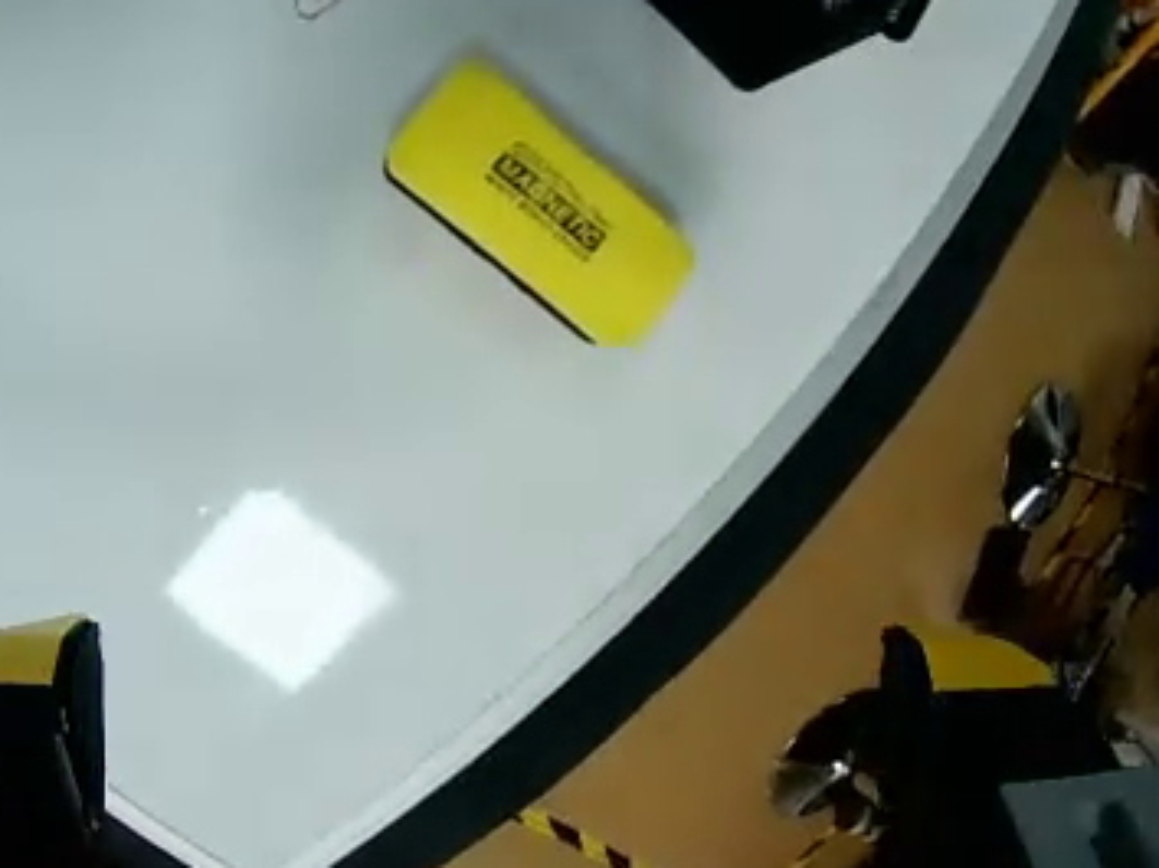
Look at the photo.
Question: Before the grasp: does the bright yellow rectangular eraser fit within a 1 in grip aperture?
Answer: nope

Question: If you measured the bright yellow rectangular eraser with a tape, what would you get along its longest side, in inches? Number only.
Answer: 4.3

